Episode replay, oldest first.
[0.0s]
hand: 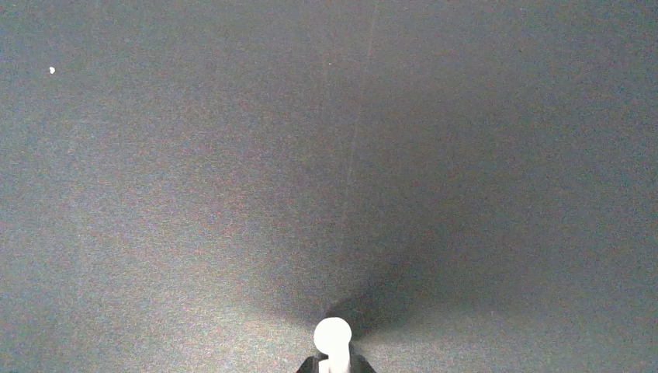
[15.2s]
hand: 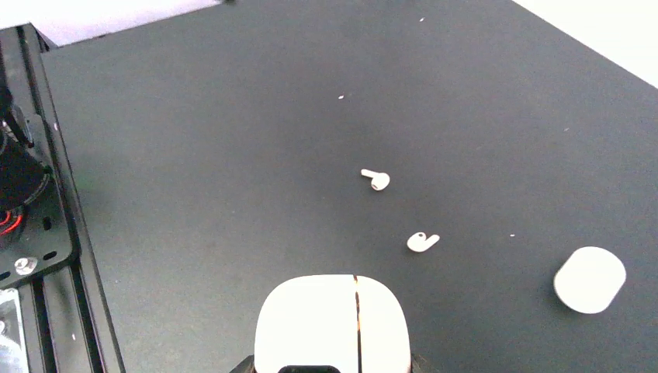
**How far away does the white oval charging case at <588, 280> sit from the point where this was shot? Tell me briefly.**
Looking through the camera, the white oval charging case at <588, 280> is about 11.2 inches away.

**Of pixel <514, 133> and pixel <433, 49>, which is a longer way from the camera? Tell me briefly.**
Between pixel <514, 133> and pixel <433, 49>, the object deeper in the scene is pixel <433, 49>.

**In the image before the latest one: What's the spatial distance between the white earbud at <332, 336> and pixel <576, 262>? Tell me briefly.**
The white earbud at <332, 336> and pixel <576, 262> sit about 3.6 inches from each other.

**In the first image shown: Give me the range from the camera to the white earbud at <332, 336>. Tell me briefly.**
In camera coordinates, the white earbud at <332, 336> has a depth of 4.6 inches.

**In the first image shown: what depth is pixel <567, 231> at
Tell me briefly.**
The estimated depth of pixel <567, 231> from the camera is 4.7 inches.

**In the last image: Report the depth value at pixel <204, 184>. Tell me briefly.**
The distance from the camera to pixel <204, 184> is 13.6 inches.

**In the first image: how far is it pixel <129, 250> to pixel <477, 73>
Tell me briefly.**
The distance of pixel <129, 250> from pixel <477, 73> is about 5.8 inches.

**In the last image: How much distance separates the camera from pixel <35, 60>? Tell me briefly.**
The range from the camera to pixel <35, 60> is 17.4 inches.

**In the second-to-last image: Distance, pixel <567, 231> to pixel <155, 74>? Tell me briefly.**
From pixel <567, 231> to pixel <155, 74> it is 6.4 inches.

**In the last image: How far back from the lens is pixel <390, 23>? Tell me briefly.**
The camera sees pixel <390, 23> at a depth of 20.6 inches.

